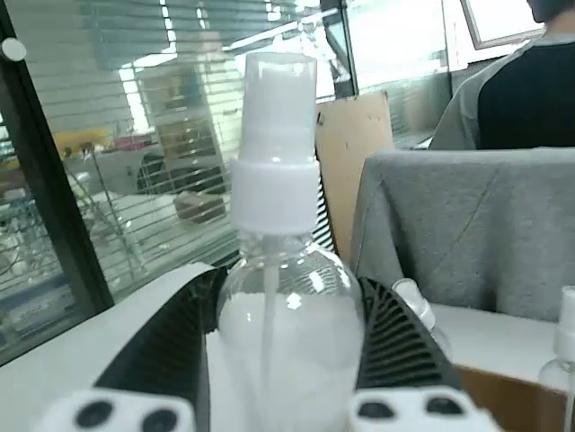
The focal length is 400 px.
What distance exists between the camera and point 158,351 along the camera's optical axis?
0.092 meters

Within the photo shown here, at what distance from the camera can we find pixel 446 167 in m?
0.491

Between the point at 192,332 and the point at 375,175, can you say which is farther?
the point at 375,175

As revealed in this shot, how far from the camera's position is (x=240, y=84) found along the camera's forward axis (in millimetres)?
1035

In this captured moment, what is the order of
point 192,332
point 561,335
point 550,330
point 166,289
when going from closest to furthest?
1. point 192,332
2. point 561,335
3. point 550,330
4. point 166,289

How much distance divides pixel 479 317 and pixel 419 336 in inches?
17.83

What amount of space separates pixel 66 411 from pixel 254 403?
0.195ft

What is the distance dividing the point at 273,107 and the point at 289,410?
86mm

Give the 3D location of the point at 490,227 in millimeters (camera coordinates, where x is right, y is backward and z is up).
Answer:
(229, -479, -13)

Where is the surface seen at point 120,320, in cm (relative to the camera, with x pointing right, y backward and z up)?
(-27.3, -63.5, -16.3)

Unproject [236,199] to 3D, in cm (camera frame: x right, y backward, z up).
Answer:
(-1.6, -10.8, 0.5)

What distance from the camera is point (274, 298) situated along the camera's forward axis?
0.366 feet

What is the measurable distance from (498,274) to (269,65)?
18.93 inches

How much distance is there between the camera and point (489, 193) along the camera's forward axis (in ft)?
1.526

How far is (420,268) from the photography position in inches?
22.41

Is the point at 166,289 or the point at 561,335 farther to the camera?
the point at 166,289

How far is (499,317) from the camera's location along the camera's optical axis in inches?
19.21

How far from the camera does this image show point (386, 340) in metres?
0.099

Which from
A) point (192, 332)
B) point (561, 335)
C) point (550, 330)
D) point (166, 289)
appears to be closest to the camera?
point (192, 332)

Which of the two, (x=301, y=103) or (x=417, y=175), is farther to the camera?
(x=417, y=175)

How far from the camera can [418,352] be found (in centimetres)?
9.3

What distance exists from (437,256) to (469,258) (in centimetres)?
4.3

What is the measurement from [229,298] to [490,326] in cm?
44.7
